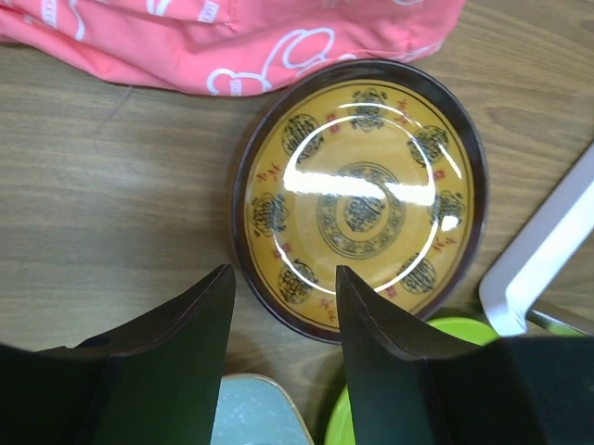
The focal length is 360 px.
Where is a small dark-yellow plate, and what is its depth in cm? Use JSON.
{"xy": [362, 199], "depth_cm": 20.5}
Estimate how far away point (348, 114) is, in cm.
19.0
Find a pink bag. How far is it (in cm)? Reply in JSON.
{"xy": [232, 36], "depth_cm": 13.4}
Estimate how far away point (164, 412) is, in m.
0.073
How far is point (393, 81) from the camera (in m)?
0.186
